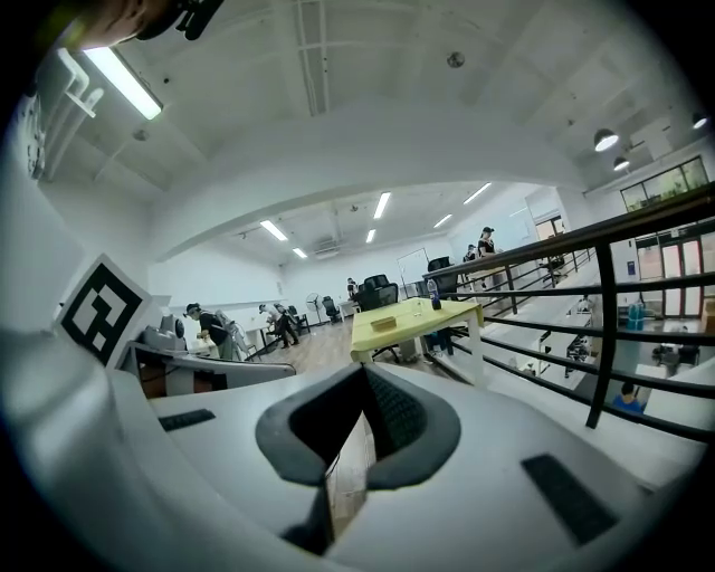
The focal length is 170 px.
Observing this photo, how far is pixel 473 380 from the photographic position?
1.09 meters

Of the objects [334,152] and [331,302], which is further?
[331,302]

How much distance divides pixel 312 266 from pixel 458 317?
5210mm

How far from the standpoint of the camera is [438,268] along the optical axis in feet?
6.42

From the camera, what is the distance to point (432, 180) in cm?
191.9

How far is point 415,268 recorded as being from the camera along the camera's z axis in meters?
4.87

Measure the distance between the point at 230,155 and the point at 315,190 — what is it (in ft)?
4.02

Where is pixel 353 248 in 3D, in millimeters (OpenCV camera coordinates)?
(-271, -1071, 5457)

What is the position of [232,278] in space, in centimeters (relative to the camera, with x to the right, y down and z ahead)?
(-339.8, -6.4, 381.8)

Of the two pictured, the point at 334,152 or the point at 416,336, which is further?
the point at 334,152

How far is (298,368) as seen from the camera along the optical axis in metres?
2.69

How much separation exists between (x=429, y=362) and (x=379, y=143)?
2616mm

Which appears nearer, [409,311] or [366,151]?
[409,311]

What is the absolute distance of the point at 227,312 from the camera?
3.40m

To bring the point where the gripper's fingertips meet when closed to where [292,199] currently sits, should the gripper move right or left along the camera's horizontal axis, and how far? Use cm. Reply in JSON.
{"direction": "left", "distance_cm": 74.9}

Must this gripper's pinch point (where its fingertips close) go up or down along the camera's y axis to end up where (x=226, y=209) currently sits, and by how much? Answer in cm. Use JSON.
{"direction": "up", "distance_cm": 88.2}

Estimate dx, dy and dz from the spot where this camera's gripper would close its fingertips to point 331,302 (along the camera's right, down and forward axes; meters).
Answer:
(-1.013, 0.649, 5.429)

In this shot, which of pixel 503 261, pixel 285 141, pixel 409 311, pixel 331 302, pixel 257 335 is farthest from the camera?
pixel 331 302

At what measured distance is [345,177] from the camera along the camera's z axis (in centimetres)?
168.0

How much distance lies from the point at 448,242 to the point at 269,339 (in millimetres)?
6924

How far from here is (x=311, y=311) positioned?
5579 mm

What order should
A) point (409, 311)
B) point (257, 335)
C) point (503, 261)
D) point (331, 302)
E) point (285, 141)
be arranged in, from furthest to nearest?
point (331, 302) → point (257, 335) → point (285, 141) → point (409, 311) → point (503, 261)

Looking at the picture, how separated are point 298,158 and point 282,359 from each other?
12.550ft

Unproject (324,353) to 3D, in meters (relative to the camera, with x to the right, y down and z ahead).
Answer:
(-0.748, 1.455, 3.188)

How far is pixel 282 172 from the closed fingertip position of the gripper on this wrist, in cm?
214.1

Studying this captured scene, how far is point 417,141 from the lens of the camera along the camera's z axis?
1.66 meters

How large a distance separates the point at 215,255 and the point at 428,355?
485.7 cm
